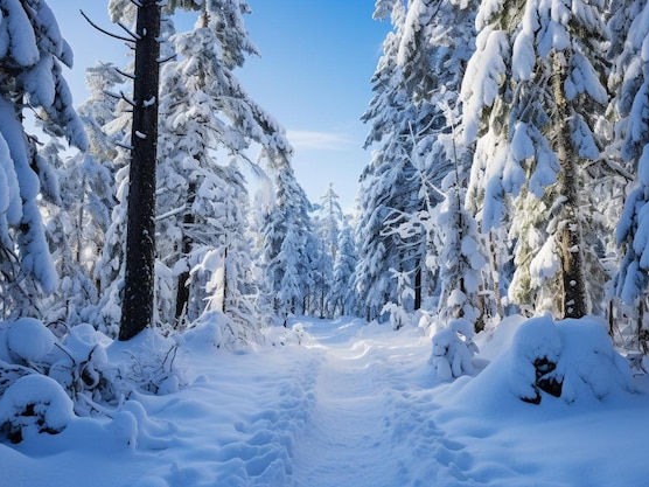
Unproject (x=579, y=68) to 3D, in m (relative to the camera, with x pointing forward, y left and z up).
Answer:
(8.16, -4.81, 3.30)

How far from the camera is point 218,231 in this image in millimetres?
13480

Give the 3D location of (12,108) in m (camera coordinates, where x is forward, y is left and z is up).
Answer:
(5.50, 3.92, 1.70)

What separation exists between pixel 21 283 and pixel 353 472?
535 cm

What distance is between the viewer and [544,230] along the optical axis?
33.8 feet

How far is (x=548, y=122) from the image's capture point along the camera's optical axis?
330 inches

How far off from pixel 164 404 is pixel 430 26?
14978 mm

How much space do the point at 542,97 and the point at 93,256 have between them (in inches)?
926

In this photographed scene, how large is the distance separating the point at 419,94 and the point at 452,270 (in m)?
6.96

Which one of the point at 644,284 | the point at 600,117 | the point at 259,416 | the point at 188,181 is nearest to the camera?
the point at 259,416

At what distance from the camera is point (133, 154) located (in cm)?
848

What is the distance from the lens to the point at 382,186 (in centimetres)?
2269

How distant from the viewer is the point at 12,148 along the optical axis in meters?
5.25

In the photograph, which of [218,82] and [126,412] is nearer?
[126,412]

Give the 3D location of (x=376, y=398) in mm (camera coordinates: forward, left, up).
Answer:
(7325, -876, -2617)

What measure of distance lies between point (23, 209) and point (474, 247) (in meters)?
10.2

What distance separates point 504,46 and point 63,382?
927cm

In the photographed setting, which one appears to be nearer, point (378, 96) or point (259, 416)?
point (259, 416)

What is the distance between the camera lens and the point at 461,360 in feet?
27.5

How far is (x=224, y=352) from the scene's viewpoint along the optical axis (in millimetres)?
10551

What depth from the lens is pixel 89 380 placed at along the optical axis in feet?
17.5

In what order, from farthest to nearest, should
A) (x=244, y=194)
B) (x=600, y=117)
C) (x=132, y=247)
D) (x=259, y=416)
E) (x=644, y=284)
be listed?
1. (x=244, y=194)
2. (x=600, y=117)
3. (x=132, y=247)
4. (x=644, y=284)
5. (x=259, y=416)

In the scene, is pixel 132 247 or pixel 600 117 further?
pixel 600 117
